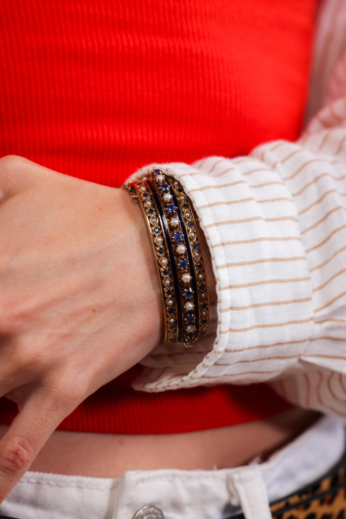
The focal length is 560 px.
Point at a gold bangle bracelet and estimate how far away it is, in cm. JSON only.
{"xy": [175, 255], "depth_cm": 18.6}
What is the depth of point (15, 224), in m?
0.18
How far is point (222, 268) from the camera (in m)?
0.18
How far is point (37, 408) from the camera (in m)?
0.17
